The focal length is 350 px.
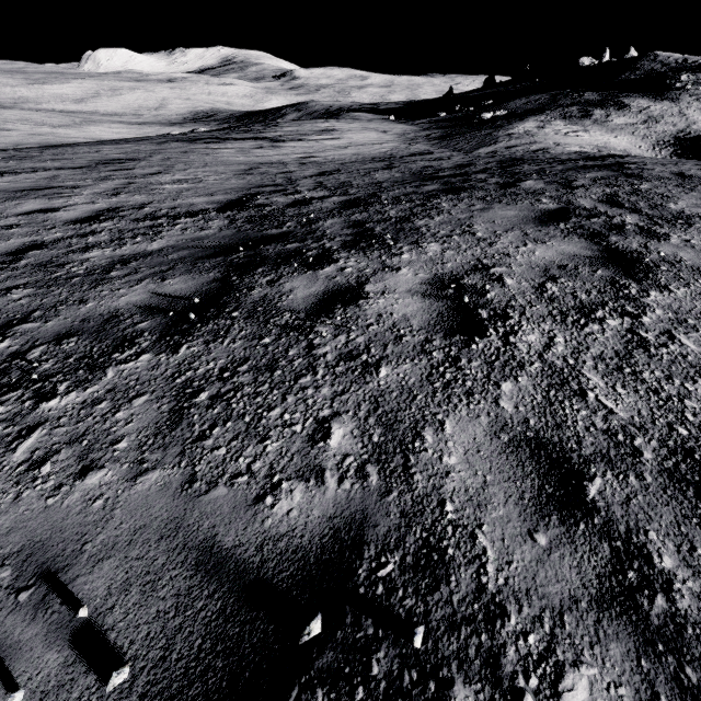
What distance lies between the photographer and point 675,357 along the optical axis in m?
2.31

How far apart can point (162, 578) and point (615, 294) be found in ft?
12.1

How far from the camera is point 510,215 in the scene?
4969 millimetres

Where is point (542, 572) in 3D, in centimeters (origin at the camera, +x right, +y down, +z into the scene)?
(71, 81, 129)

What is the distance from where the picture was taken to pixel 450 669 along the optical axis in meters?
1.08

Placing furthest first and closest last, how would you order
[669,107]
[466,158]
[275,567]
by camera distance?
[669,107] > [466,158] > [275,567]

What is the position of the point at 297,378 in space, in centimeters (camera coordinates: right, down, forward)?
(-33, 17, 217)

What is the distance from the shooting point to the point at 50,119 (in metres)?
54.8

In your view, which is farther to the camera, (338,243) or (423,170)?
(423,170)

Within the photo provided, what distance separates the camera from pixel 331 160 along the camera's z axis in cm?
1229

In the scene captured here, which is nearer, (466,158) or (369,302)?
(369,302)

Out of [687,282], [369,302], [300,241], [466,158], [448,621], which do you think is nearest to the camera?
[448,621]

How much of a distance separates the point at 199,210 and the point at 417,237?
3.84 m

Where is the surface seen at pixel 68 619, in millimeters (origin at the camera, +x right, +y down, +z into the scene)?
(-971, 926, 1207)

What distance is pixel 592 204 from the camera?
5.52 meters

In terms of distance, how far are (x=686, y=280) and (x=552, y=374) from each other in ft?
7.56

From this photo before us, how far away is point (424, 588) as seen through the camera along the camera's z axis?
1.25m

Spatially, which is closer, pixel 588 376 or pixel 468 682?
pixel 468 682

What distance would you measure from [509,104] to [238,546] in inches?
1450

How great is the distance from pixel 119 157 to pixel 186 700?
13494mm

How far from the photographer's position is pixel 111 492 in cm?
159

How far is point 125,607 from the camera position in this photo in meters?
1.23

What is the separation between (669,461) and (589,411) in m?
0.38
